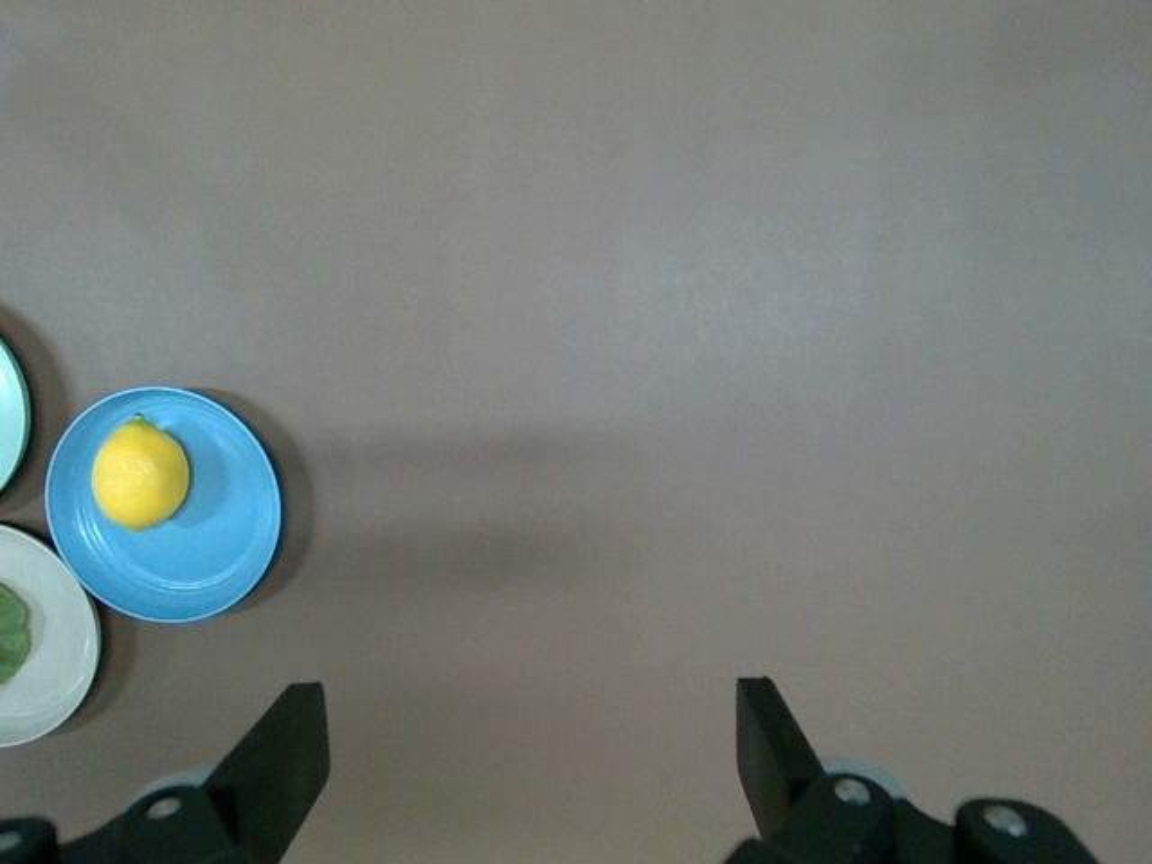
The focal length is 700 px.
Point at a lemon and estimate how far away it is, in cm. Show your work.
Pixel: (143, 476)
Edges: (103, 513), (176, 441)
Apparent size = √((176 − 103)² + (513 − 441)²) = 103 px
Real size ≈ 7.6 cm
Distance = focal length × real size ÷ apparent size = 700 × 7.6 ÷ 103 = 51.7 cm
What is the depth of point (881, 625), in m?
0.581
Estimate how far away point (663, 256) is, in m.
0.555
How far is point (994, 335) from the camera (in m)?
0.552
